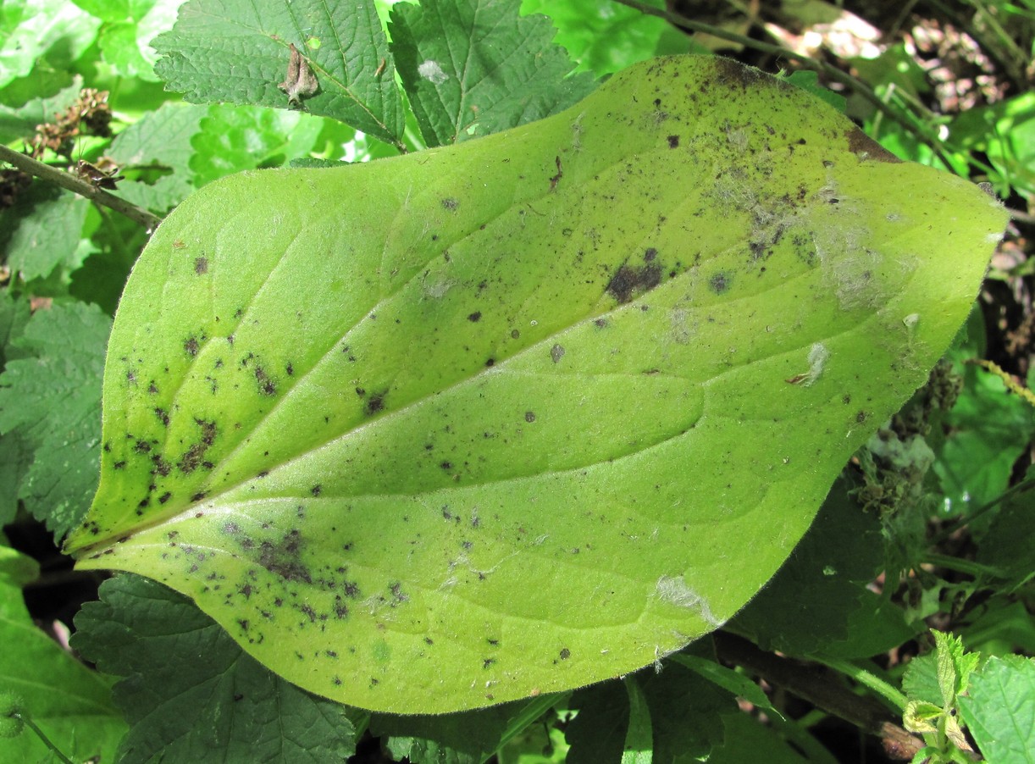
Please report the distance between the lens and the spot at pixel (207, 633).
7.0 in
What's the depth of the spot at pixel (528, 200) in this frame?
6.1 in
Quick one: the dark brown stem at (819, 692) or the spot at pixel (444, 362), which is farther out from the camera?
The dark brown stem at (819, 692)
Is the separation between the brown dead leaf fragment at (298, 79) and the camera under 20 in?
Yes
